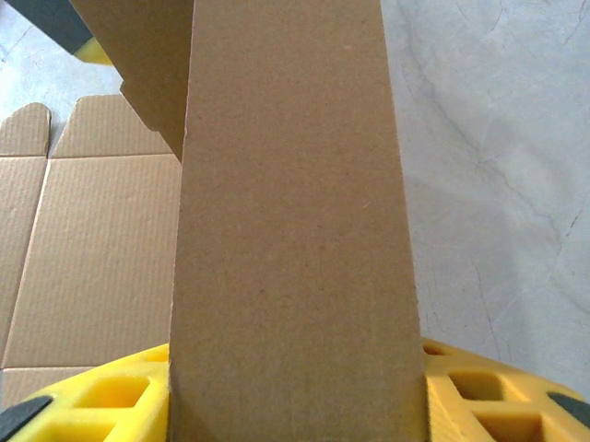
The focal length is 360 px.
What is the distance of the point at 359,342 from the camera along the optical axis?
0.069 m

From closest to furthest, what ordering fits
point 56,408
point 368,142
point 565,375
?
1. point 56,408
2. point 368,142
3. point 565,375

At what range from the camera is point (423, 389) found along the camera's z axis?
0.222 feet

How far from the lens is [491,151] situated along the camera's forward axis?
0.250m

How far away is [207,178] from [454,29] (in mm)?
293

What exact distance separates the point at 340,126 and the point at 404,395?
0.057 m

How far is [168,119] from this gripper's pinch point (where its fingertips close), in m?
0.140

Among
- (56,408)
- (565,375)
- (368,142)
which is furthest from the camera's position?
(565,375)

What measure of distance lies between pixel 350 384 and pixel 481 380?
0.027 m

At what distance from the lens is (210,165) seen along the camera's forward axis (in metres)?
0.079

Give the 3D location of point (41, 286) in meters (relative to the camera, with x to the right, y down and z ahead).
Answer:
(-0.161, 0.042, 0.231)

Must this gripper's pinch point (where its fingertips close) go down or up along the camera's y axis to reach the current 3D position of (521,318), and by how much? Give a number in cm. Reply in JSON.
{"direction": "down", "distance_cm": 2.2}

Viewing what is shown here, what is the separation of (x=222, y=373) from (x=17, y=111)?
31.1 centimetres

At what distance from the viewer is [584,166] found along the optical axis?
244mm

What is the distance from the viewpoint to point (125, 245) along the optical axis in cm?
23.8

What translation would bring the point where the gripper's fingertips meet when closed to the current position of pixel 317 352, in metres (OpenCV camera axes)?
(0.004, -0.010, -0.024)

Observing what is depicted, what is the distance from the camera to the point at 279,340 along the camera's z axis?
0.226ft

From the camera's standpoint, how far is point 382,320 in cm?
7.0

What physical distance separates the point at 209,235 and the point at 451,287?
0.190 m

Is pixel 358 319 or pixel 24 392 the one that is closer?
pixel 358 319

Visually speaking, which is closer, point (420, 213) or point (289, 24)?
point (289, 24)

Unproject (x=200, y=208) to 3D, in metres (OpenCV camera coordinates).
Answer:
(-0.019, -0.003, 0.076)

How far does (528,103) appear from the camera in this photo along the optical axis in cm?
26.1

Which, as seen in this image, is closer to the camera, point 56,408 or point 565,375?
point 56,408

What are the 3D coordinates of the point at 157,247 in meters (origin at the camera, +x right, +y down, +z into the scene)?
(-0.087, 0.016, 0.237)

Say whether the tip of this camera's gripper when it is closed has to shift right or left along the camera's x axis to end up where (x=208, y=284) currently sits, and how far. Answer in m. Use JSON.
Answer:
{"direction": "left", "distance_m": 0.018}

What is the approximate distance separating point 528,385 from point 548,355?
183 mm
